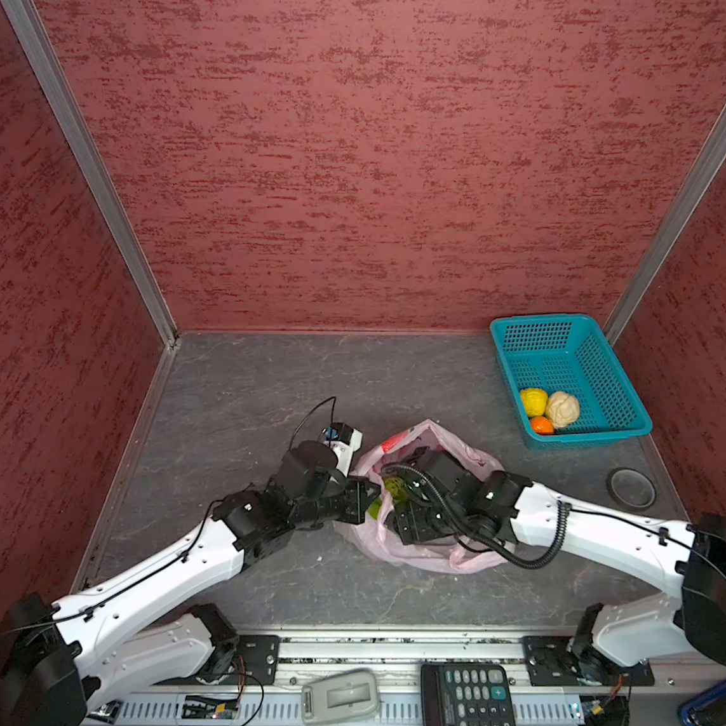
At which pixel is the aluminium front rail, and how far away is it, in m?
(396, 659), 0.768 m
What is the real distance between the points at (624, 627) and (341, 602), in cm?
44.5
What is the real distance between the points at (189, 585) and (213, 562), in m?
0.032
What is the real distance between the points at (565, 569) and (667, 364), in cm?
53.3
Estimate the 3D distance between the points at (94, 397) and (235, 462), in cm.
31.3
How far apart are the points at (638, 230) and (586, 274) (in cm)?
14.0
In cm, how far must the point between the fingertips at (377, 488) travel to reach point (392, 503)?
4.7
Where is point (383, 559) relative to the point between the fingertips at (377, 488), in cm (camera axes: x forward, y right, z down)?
-3.7, 0.9, 10.6
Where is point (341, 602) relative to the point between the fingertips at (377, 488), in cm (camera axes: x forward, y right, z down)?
4.1, -6.3, 21.2
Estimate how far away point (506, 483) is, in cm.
59.6
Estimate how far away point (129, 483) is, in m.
0.979
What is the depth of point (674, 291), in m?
1.031
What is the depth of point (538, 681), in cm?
73.5
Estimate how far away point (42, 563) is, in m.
0.786
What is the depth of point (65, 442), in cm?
84.3
